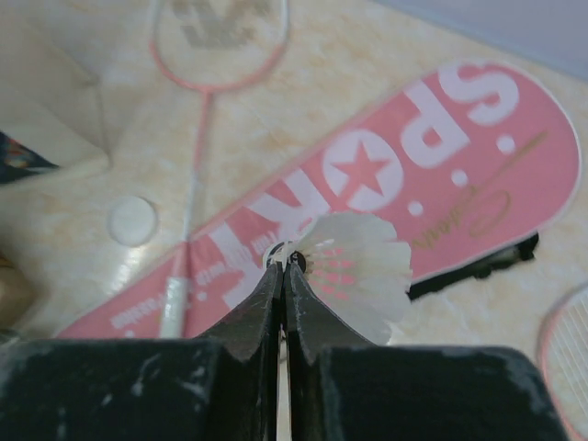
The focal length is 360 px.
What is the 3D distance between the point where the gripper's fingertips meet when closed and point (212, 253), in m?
0.31

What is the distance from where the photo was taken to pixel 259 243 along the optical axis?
1.448 feet

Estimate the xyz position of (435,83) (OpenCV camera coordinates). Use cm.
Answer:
(18.1, -17.9, 45.6)

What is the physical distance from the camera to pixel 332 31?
19.93 inches

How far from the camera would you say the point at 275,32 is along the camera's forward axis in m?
0.51

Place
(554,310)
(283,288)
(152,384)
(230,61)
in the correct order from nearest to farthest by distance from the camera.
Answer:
1. (152,384)
2. (283,288)
3. (554,310)
4. (230,61)

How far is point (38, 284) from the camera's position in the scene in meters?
0.46

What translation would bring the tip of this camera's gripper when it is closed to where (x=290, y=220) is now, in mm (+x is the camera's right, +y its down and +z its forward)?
(0, -23, 297)

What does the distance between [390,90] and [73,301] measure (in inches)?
19.63

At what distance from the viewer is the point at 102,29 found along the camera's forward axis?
1.721 ft

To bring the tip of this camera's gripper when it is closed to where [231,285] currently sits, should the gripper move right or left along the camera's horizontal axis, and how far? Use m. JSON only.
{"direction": "left", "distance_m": 0.072}

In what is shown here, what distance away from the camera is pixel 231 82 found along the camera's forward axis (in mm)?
497

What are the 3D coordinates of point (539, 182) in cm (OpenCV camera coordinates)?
(29.7, -5.0, 42.9)

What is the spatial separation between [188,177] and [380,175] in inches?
9.81

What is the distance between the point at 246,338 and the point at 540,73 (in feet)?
1.89

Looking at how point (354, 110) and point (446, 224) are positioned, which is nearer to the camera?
point (446, 224)

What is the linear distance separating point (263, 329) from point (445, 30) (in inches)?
21.84

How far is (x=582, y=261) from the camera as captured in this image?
434 millimetres

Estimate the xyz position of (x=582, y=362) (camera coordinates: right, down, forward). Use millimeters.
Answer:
(333, 160, 410)

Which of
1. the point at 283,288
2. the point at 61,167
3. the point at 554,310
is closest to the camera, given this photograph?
the point at 283,288

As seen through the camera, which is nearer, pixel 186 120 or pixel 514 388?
pixel 514 388

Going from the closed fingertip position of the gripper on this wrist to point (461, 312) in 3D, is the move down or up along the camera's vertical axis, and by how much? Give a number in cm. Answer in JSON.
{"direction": "down", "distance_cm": 8.7}

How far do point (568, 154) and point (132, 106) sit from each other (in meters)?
0.57

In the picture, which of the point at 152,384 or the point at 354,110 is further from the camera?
the point at 354,110

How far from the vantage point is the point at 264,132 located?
483mm

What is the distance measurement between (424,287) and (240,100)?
341 millimetres

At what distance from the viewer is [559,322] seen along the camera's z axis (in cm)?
41.7
